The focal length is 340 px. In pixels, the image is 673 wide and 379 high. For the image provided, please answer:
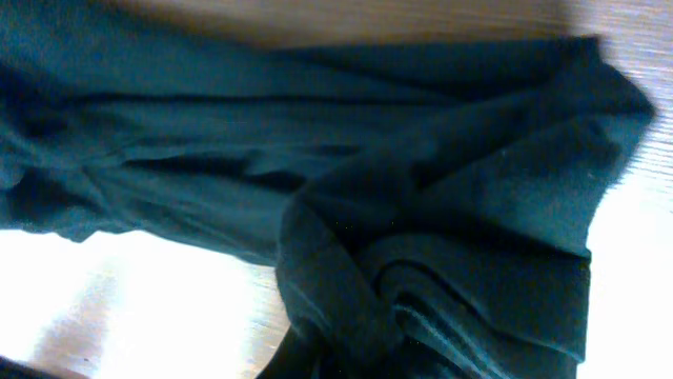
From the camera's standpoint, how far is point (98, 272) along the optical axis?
0.912 ft

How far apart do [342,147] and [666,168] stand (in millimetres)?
139

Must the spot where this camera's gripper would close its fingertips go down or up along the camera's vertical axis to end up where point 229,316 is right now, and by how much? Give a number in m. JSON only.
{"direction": "down", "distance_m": 0.064}

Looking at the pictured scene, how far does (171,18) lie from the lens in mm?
164

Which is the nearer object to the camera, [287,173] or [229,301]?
[287,173]

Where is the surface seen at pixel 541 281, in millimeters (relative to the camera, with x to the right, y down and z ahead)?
(72, 32, 117)

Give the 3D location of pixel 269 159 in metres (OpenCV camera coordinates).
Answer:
(-0.033, -0.015, 0.177)

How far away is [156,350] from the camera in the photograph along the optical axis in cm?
31.2

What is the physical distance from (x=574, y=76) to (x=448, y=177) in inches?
2.48

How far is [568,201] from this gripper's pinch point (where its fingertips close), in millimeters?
93

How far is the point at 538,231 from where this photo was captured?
123 millimetres

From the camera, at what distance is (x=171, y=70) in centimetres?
16.8

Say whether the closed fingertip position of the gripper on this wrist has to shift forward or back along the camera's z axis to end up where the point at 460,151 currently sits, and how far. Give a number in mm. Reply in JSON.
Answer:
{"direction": "forward", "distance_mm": 34}

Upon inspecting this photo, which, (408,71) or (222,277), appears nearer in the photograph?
(408,71)

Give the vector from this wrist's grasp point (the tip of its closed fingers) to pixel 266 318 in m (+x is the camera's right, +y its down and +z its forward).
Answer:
(-0.049, 0.061, 0.157)

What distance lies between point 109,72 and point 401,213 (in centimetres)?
16.3

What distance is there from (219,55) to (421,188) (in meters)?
0.113

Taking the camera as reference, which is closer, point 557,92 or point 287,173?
point 557,92

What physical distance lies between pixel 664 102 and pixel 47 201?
1.031 feet

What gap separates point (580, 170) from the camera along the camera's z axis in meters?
0.118

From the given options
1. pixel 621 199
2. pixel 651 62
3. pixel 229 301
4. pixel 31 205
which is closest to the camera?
pixel 651 62

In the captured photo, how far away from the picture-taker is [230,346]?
0.280 meters

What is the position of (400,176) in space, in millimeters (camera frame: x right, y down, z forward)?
(25, -4, 126)

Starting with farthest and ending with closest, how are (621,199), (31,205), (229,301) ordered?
(229,301) → (31,205) → (621,199)

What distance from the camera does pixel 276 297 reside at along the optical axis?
0.783ft

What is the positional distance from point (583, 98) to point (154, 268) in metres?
0.280

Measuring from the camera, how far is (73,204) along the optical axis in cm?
20.6
